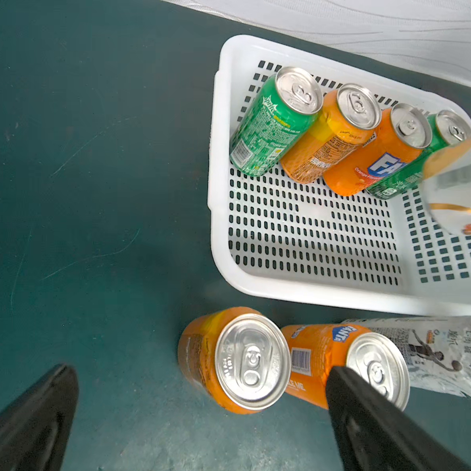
<question>Compute the depth of the bright green can at (281, 114) in camera coordinates.
A) 16.1 centimeters
B) 6.2 centimeters
C) 25.9 centimeters
D) 9.9 centimeters</question>
<answer>C</answer>
<question>Jaw opening for the bright green can at (281, 114)?
A) 1.9 centimeters
B) 1.0 centimeters
C) 3.3 centimeters
D) 5.9 centimeters</question>
<answer>D</answer>
<question>please estimate depth for the orange can at (234, 358)
A) 17.3 centimeters
B) 71.5 centimeters
C) 8.5 centimeters
D) 35.2 centimeters</question>
<answer>A</answer>
